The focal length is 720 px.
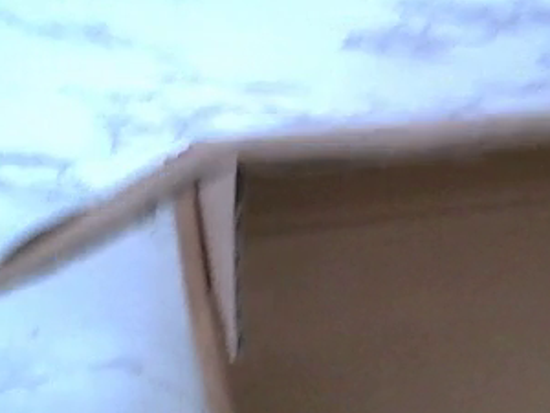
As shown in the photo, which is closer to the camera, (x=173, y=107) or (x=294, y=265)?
(x=294, y=265)

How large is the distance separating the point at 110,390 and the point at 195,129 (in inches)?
5.62

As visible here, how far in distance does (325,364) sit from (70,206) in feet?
0.438

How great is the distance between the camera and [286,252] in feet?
1.034

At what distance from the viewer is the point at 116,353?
28.0cm

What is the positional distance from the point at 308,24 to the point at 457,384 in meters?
0.239

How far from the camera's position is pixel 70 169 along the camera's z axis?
0.343 metres

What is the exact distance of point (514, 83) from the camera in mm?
402

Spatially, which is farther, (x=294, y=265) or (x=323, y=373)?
(x=294, y=265)

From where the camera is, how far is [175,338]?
285 millimetres

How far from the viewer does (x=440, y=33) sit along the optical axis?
43.1 cm

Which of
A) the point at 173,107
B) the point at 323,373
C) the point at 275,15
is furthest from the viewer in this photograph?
the point at 275,15

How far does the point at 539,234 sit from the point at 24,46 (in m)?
0.280

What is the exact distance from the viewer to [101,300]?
29.6 cm

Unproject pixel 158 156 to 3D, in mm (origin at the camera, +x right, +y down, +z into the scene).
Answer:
(-53, -23, 351)

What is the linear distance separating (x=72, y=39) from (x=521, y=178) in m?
0.247

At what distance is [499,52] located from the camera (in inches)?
16.59

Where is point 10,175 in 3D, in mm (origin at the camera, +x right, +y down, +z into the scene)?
(-116, -13, 339)

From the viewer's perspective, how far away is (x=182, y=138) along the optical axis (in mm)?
359

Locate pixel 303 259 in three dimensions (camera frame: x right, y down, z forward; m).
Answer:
(0.013, 0.023, 0.313)

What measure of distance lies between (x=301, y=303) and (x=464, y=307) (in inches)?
2.75

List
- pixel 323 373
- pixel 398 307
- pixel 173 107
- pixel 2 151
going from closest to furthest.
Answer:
pixel 323 373 → pixel 398 307 → pixel 2 151 → pixel 173 107

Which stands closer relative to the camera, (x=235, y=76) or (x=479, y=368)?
(x=479, y=368)
